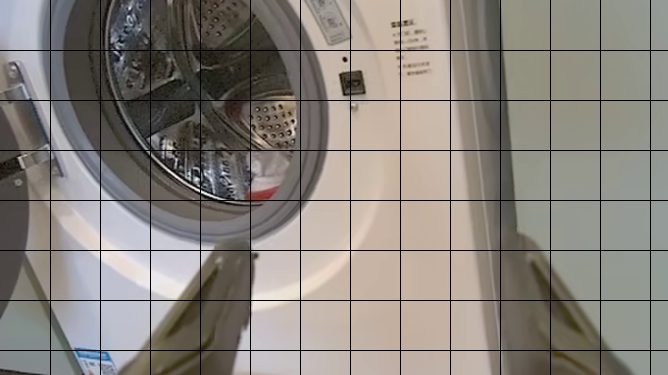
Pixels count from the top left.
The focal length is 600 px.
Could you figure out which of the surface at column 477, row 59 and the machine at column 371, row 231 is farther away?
the machine at column 371, row 231

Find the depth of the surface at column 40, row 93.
around 68.2 cm

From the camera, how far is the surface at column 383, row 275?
around 60.6 cm

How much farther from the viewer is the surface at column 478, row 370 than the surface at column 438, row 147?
around 10.2 cm

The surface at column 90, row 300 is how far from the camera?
around 80.3 cm

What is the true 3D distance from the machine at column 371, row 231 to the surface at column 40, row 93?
around 41.0 cm

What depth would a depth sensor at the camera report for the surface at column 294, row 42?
around 53.7 cm

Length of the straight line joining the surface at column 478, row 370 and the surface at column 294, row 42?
around 38.5 cm

